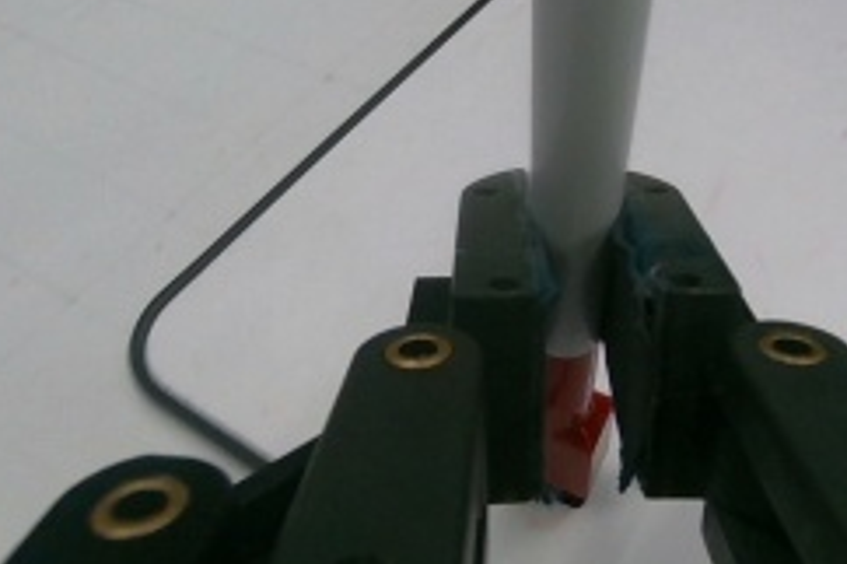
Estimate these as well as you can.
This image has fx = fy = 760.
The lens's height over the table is 131 millimeters.
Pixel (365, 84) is 0 millimeters above the table.
